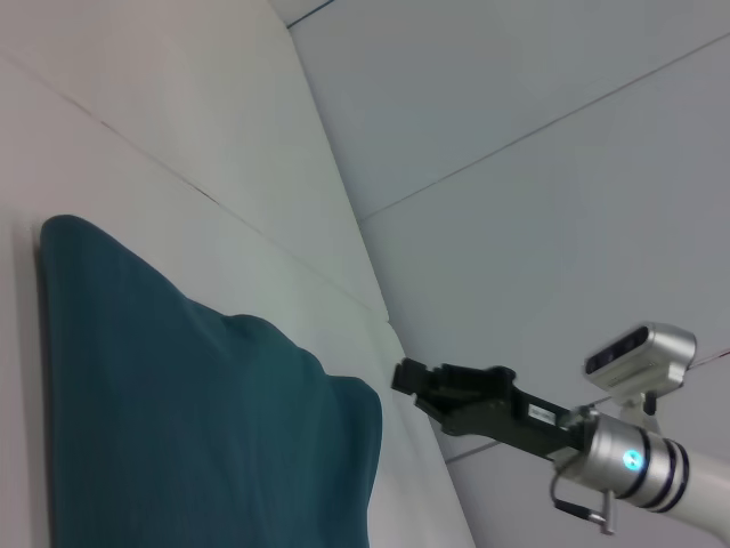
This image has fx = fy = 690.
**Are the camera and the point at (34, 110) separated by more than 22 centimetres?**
Yes.

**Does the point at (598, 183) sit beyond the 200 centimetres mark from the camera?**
No.

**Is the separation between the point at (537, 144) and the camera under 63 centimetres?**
No.

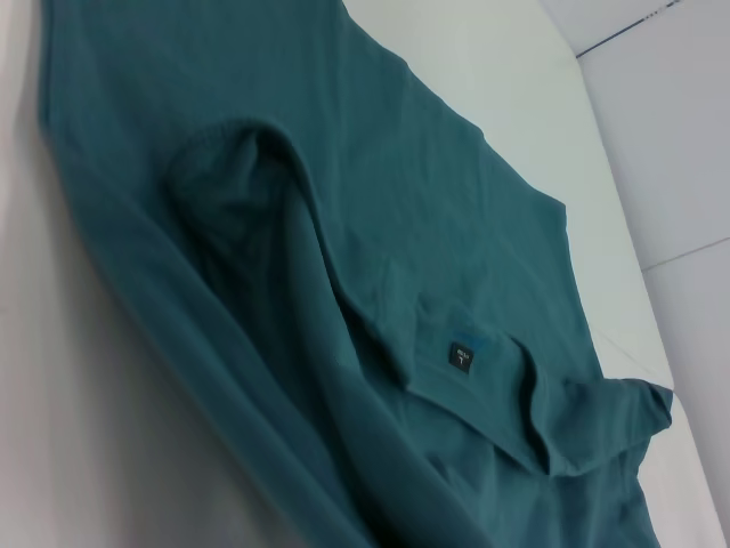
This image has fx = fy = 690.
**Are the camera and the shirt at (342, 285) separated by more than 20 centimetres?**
Yes.

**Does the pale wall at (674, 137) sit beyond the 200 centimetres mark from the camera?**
No.

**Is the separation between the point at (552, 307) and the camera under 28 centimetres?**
No.

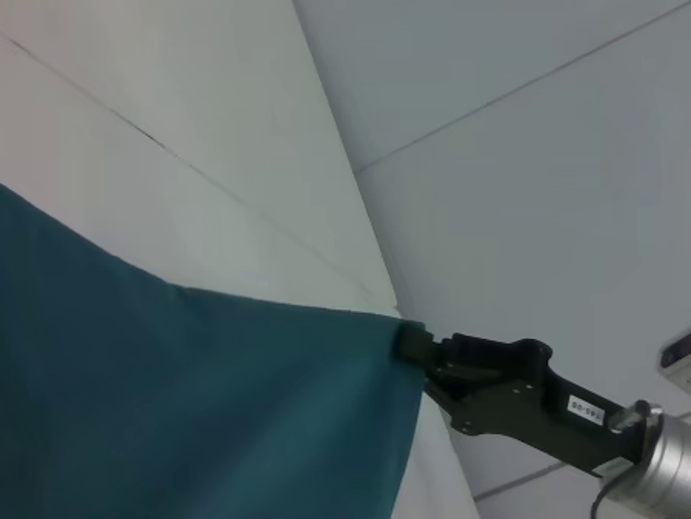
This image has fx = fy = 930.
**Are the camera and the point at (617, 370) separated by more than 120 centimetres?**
No.

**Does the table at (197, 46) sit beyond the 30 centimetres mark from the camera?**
Yes.

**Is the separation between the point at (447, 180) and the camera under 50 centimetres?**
No.

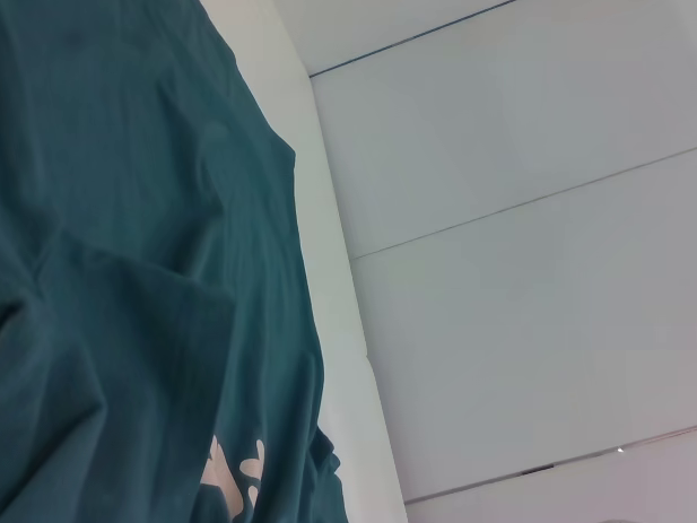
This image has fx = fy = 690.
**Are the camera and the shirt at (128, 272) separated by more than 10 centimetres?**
Yes.

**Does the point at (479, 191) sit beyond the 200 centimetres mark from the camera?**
No.

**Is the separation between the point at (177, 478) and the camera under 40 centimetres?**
Yes.

